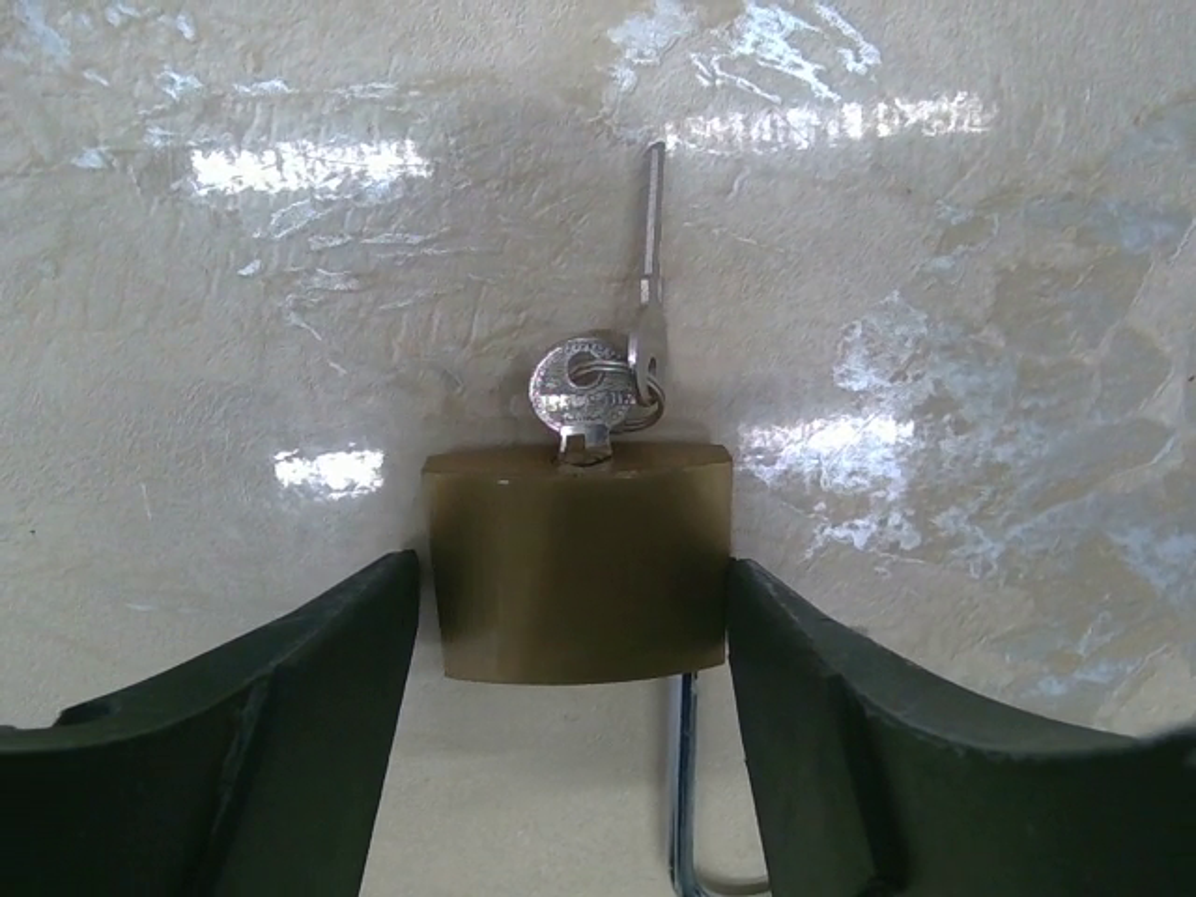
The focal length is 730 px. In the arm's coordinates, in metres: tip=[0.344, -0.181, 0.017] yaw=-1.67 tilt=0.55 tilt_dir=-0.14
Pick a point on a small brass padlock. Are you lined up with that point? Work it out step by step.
Small brass padlock: pixel (583, 552)
Going straight down, the gripper lands at: (569, 574)
Error right in the picture ≈ 0.003 m
Error up in the picture ≈ 0.012 m
Picture right, in the arm's axes = (cos(yaw), sin(yaw)) = (cos(-1.67), sin(-1.67)) = (-0.099, -0.995)
Picture up, in the arm's axes = (-sin(yaw), cos(yaw)) = (0.995, -0.099)
Move = error right × picture right + error up × picture up = 0.003 × (-0.099, -0.995) + 0.012 × (0.995, -0.099) = (0.012, -0.004) m
Target = tip + move = (0.344, -0.181) + (0.012, -0.004) = (0.356, -0.185) m
Length of the move = √(0.012² + (-0.004)²) = 0.013 m
Lined up (within 0.02 m)? 0.013 < 0.02, so yes
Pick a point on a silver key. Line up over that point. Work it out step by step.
Silver key: pixel (580, 406)
Going straight down, the gripper lands at: (569, 574)
Error right in the picture ≈ 0.002 m
Error up in the picture ≈ 0.037 m
Picture right, in the arm's axes = (cos(yaw), sin(yaw)) = (cos(-1.67), sin(-1.67)) = (-0.099, -0.995)
Picture up, in the arm's axes = (-sin(yaw), cos(yaw)) = (0.995, -0.099)
Move = error right × picture right + error up × picture up = 0.002 × (-0.099, -0.995) + 0.037 × (0.995, -0.099) = (0.037, -0.006) m
Target = tip + move = (0.344, -0.181) + (0.037, -0.006) = (0.381, -0.187) m
Length of the move = √(0.037² + (-0.006)²) = 0.037 m
Lined up before the move (within 0.02 m)? 0.037 ≥ 0.02, so no
